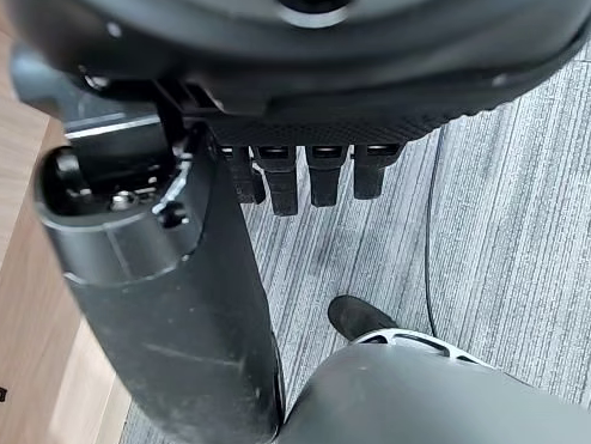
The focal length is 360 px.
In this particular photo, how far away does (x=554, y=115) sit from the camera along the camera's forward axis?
0.52m

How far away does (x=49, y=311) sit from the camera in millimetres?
615

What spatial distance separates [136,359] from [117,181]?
36 millimetres

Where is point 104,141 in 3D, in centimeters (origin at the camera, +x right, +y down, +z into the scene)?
(-3.2, -1.3, 6.0)

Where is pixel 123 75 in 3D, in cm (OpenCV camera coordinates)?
(-2.5, -2.1, 5.4)

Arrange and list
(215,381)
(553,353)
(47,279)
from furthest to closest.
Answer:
(47,279)
(553,353)
(215,381)

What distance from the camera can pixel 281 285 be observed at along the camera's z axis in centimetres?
58.8

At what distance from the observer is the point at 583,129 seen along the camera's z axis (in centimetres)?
51.2

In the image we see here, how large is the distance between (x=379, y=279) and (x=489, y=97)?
1.661ft

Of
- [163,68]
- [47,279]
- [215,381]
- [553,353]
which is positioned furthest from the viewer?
[47,279]

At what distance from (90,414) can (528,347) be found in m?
0.67

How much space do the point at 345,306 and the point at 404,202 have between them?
0.599ft

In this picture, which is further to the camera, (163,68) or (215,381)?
(215,381)

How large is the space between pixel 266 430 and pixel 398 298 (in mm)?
471

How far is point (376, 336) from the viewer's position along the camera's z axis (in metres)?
0.17

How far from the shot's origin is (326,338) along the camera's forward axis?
21.84 inches

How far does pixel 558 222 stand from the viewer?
502 millimetres

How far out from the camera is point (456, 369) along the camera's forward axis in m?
0.10

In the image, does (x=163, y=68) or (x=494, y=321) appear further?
(x=494, y=321)

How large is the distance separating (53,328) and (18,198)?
243mm

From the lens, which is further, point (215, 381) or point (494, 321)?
point (494, 321)

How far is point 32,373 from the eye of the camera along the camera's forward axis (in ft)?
1.99

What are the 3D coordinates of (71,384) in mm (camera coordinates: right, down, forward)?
(-372, 270, 586)
